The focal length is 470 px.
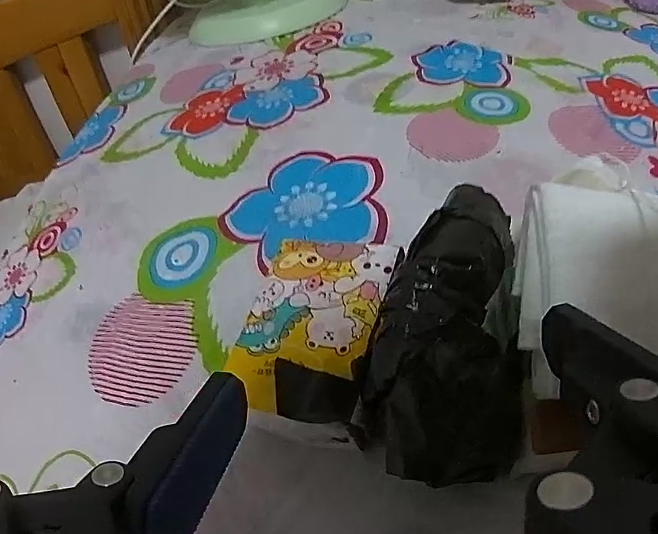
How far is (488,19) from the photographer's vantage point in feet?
1.208

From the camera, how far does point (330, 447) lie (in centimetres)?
15.0

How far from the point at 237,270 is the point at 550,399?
143mm

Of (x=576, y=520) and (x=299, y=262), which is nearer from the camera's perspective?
(x=576, y=520)

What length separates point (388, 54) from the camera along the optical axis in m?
0.337

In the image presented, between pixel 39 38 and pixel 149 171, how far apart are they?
0.470 meters

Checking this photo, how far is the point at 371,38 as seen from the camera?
1.196 feet

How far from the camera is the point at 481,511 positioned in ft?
0.415

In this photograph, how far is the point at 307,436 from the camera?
14.6 cm

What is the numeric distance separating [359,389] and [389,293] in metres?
0.031

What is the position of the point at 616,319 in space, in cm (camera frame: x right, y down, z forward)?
(7.5, 1.5, 10.7)

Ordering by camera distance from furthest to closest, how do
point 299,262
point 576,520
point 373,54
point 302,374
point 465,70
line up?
point 373,54
point 465,70
point 299,262
point 302,374
point 576,520

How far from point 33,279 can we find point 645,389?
0.285 metres

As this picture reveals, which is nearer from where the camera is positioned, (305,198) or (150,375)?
(150,375)

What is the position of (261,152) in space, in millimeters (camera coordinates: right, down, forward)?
(-41, -67, 273)

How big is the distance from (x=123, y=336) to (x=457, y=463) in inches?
5.99

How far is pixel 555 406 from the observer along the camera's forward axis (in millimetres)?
121

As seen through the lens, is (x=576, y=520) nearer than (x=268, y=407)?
Yes

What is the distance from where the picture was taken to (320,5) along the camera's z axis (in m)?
0.418

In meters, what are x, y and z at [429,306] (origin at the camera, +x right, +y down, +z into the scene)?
(0.028, 0.011, 0.129)

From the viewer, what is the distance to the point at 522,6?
0.390m

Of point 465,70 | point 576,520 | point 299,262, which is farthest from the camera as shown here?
point 465,70

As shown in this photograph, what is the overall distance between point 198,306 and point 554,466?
0.504ft
